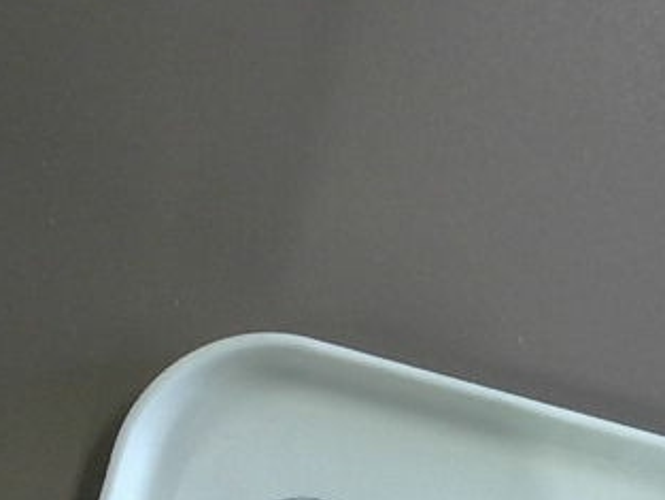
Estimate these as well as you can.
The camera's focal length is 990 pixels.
(1) How far from the camera would you say point (98, 496) is? No need to be exact.
Solution: Its depth is about 221 mm.
(2) Between point (164, 401) and point (98, 496), what's the distance? No need to be exact.
Solution: Roughly 27 mm.
(3) What's the range from the camera to point (28, 460)? No need to be exact.
Solution: I'd say 220 mm.
(4) How far does point (504, 37) lie from the point of view of this shot? No need to be exact.
Solution: Around 245 mm.
(5) I'd like the distance from the camera to point (576, 137). No need to be exact.
Solution: The depth is 245 mm.
